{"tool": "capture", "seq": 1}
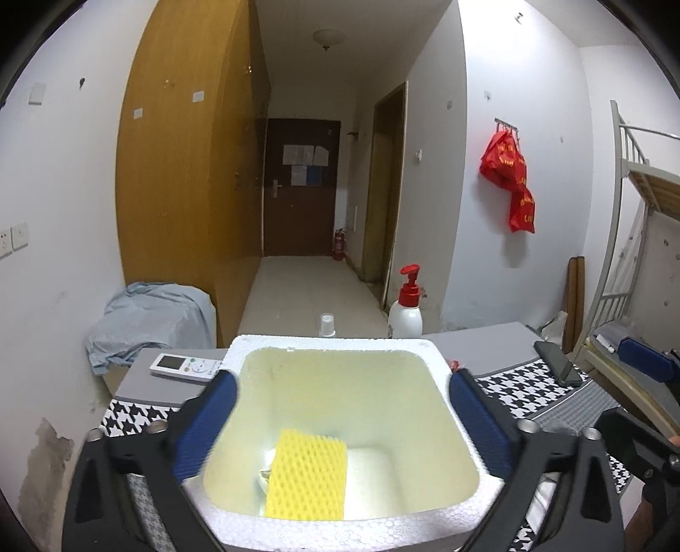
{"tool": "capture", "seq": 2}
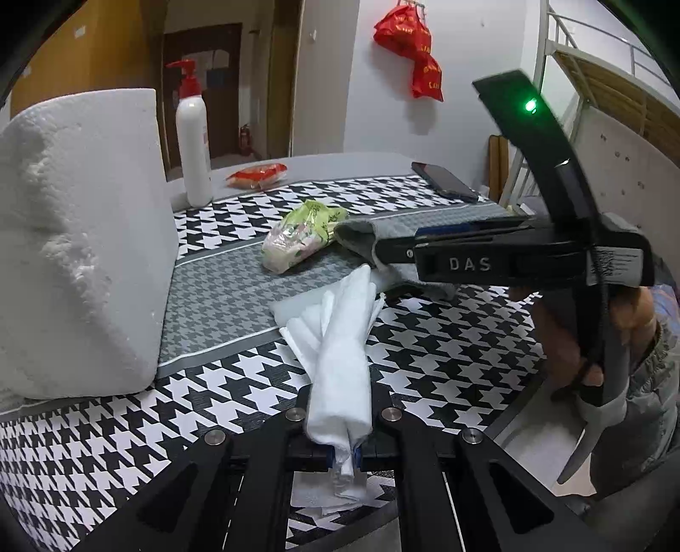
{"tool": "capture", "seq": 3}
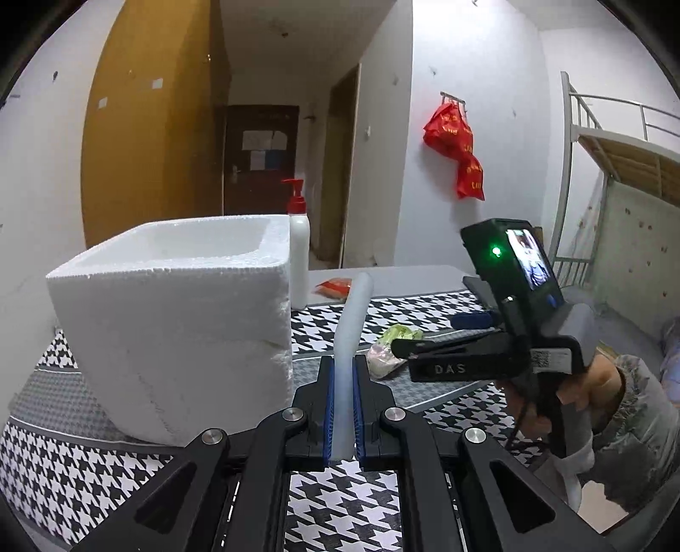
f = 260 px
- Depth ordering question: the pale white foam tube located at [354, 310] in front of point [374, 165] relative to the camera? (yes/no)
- Yes
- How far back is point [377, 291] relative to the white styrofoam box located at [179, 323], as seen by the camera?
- 37.3 centimeters
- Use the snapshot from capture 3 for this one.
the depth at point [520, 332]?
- 13.5 centimeters
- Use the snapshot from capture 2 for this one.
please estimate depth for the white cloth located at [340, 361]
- 7.8 centimeters
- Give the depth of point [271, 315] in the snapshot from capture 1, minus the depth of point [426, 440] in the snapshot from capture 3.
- 207.2 centimeters
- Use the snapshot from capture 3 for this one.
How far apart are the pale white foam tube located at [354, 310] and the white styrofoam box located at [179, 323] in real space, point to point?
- 9.6 centimeters
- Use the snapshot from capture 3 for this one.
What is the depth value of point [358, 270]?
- 59.4 centimeters
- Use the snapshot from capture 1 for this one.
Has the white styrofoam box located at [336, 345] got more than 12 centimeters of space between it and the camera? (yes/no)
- Yes
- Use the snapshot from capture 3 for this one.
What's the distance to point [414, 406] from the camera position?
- 24.4 centimeters
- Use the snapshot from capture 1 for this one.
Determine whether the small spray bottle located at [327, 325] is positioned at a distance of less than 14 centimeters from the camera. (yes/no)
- No
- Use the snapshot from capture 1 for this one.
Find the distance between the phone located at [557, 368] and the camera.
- 39.9 centimeters
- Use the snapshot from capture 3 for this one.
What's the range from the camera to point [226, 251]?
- 25.5 centimeters
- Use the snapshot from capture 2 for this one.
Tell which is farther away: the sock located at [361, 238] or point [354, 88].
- Point [354, 88]
